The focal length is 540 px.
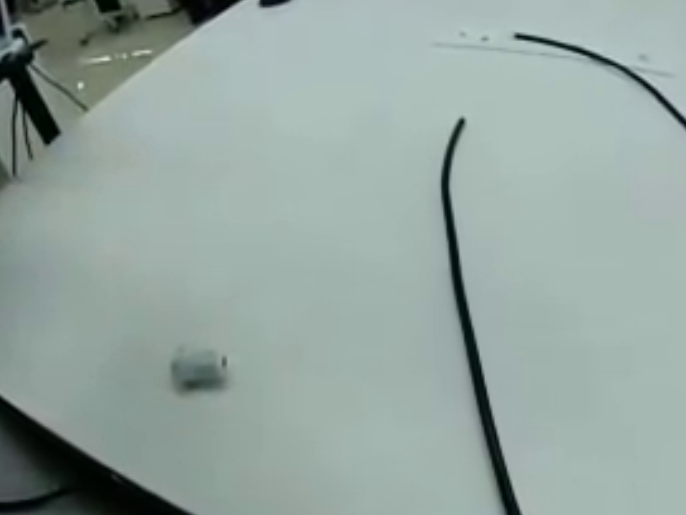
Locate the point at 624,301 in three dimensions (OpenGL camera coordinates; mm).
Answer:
(175, -23, -297)

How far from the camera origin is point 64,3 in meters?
4.074

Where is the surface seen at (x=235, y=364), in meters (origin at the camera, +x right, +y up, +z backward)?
(-0.066, -0.065, -0.317)

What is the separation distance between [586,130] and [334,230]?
249mm

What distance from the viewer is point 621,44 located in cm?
56.5

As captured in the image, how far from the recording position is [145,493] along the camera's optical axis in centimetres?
26.9

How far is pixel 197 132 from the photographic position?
0.555 meters

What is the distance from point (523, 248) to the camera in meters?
0.344

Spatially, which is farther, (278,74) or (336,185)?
(278,74)

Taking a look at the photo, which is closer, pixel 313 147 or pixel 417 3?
pixel 313 147

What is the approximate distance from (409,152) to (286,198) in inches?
4.43

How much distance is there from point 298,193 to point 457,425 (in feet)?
0.794

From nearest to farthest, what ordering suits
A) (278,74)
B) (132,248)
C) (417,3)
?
(132,248), (278,74), (417,3)

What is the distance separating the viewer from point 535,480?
230mm

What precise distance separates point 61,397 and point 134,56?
12.139 ft

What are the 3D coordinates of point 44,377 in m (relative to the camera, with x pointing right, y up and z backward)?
(-0.218, -0.083, -0.337)

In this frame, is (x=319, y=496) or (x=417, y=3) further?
(x=417, y=3)

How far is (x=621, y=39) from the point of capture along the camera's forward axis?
57.5 centimetres

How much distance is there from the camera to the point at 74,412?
309 mm

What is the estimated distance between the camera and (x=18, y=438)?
305 millimetres

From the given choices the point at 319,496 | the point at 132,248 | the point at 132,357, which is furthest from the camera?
the point at 132,248

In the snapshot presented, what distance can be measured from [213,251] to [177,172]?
5.57 inches

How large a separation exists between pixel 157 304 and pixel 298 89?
32.2 centimetres
